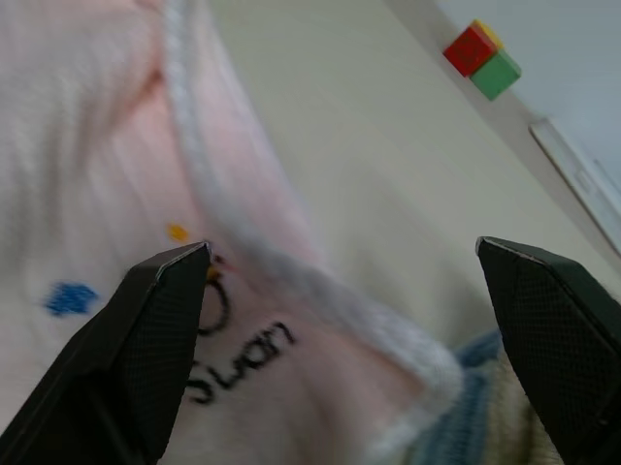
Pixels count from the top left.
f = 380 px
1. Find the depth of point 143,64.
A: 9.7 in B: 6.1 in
B: 6.1 in
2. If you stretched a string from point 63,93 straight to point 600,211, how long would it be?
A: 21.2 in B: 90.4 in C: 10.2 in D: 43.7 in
A: 21.2 in
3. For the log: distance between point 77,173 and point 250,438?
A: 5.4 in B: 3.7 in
B: 3.7 in
